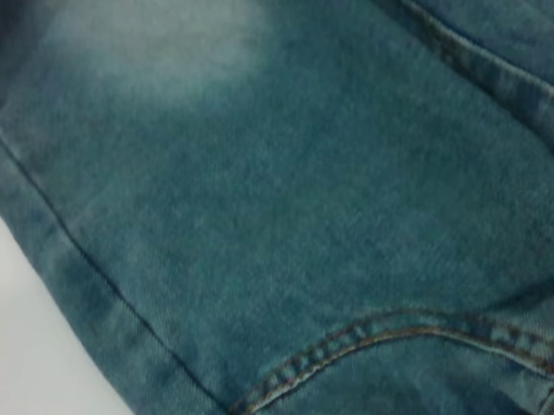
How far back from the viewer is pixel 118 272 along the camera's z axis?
284 mm

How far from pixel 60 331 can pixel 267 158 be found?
0.101m

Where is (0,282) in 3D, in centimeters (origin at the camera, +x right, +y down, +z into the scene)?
(-10.9, 3.0, 30.4)

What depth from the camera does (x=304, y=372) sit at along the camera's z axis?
0.802 feet

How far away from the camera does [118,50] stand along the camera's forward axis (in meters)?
0.331

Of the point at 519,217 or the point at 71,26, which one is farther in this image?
the point at 71,26

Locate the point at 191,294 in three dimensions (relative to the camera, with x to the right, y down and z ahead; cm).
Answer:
(-3.1, 3.2, 27.1)

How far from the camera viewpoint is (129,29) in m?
0.335

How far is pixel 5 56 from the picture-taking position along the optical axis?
35.2 cm

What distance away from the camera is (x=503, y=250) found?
24.0 cm

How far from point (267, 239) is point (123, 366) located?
0.068m

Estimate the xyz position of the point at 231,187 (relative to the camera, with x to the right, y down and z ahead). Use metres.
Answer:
(-0.018, -0.008, 0.288)

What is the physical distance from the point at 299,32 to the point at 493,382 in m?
0.163

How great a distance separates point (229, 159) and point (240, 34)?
0.193ft

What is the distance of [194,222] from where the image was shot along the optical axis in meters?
0.286

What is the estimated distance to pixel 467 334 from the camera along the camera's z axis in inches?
9.13

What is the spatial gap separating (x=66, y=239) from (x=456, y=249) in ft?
0.501

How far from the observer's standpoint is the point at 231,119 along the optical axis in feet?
0.989

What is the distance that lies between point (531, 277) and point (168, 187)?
0.465ft
